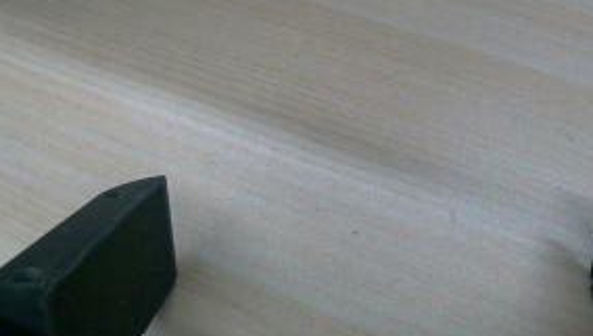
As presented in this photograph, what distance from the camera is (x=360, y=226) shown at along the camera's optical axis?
0.452ft

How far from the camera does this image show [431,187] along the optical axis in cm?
14.2

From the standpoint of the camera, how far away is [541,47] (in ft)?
0.543

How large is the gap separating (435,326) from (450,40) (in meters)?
0.107

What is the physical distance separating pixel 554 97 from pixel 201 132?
4.94 inches

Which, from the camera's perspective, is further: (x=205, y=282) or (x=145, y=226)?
(x=205, y=282)

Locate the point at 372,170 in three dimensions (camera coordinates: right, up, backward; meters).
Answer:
(0.025, -0.001, -0.146)

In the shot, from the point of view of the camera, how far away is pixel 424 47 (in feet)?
0.556

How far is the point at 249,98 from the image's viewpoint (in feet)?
0.537

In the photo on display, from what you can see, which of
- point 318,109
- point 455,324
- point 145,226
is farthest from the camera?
point 318,109

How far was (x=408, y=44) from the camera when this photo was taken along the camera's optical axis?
171 mm

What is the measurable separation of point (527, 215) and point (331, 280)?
0.211ft

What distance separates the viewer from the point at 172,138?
0.519 feet

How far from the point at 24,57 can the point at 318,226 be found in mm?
132

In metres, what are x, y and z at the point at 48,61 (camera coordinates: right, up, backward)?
(-0.092, 0.040, -0.179)

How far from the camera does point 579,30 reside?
16.8cm

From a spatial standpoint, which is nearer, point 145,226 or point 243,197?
point 145,226

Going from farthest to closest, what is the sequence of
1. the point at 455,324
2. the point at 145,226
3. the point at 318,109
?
the point at 318,109, the point at 455,324, the point at 145,226

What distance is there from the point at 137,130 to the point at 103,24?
56 mm

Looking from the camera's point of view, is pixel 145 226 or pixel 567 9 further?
pixel 567 9

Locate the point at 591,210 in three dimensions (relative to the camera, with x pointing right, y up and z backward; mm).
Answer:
(93, -13, -134)

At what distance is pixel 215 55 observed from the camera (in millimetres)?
175
